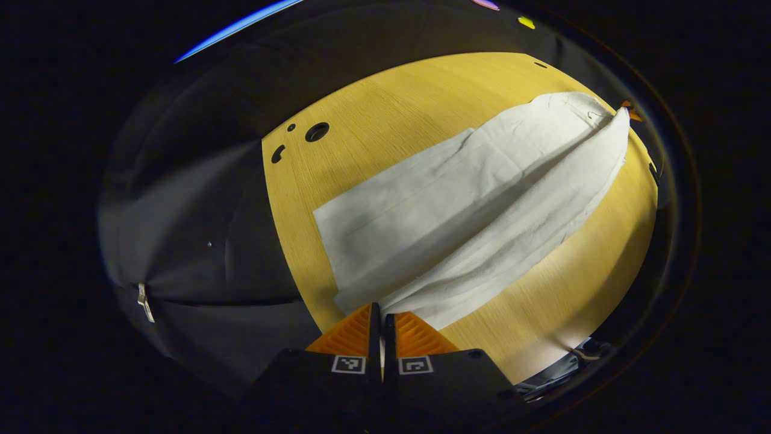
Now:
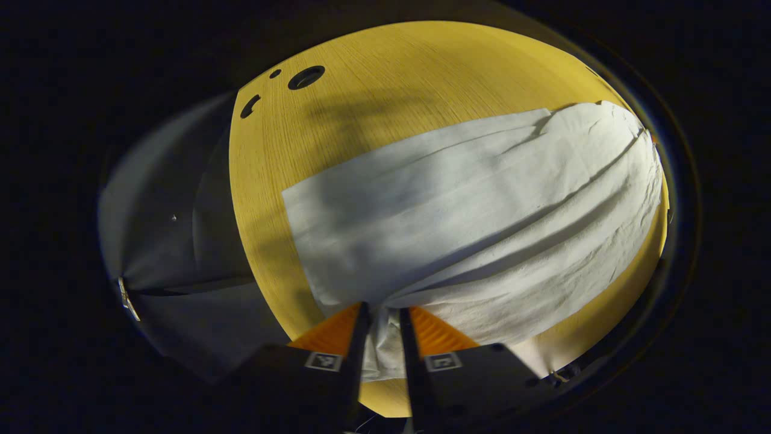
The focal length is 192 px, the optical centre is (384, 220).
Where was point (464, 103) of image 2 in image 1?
[415, 139]
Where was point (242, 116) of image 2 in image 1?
[273, 161]
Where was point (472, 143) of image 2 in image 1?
[421, 162]
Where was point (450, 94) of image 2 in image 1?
[407, 136]
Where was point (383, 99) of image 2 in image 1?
[369, 145]
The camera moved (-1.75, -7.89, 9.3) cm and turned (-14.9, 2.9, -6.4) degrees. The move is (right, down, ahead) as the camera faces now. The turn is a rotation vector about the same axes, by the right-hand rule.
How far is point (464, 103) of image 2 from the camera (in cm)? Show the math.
In image 1: (415, 139)
Lens distortion: too large to triangulate
Depth by eye ≈ 13.0 cm
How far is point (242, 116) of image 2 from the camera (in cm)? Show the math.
In image 1: (273, 161)
Lens distortion: too large to triangulate
Depth by eye ≈ 19.3 cm
